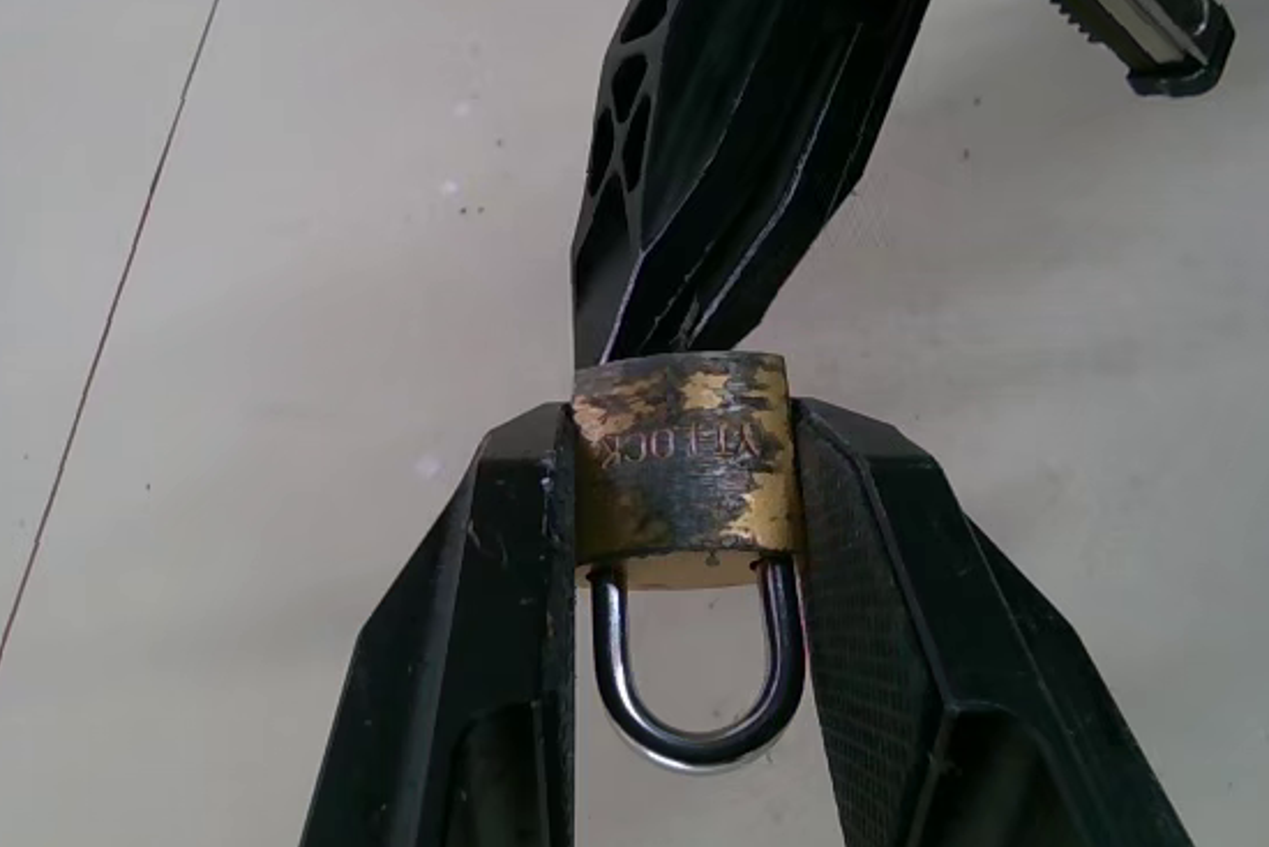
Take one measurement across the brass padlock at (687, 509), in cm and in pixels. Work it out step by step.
Real size ~ 4.0 cm
Opposite edges: (685, 354), (692, 769)
Size in the image = sqrt((692 - 685)**2 + (769 - 354)**2) = 415 px
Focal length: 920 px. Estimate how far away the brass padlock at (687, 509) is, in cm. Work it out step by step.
Depth = focal length * real size / size in the image = 920 * 4.0 / 415 = 8.9 cm
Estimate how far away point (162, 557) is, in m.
0.208
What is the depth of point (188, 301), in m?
0.254
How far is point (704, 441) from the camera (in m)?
0.092
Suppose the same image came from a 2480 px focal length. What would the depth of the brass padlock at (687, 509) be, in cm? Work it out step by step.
Depth = focal length * real size / size in the image = 2480 * 4.0 / 415 = 23.9 cm
